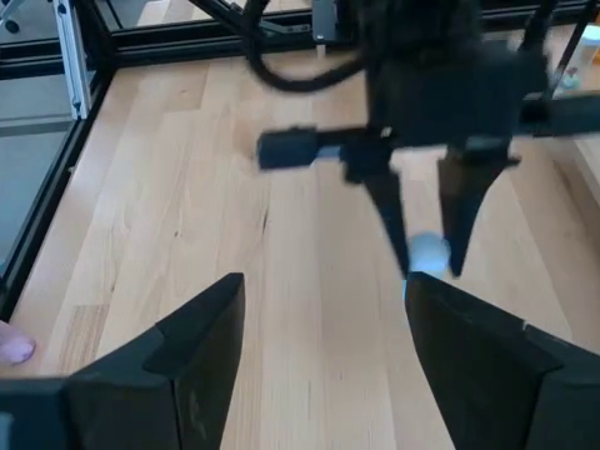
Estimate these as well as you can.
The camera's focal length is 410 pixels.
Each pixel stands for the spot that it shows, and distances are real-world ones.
Please give distance of point (x=350, y=175) from point (x=174, y=205).

0.256 meters

Range to point (x=174, y=205)?

0.419 meters

What's the distance to point (x=410, y=261) from the camera position?

0.245 meters

farther from camera: point (x=350, y=175) or point (x=550, y=371)?

Point (x=350, y=175)

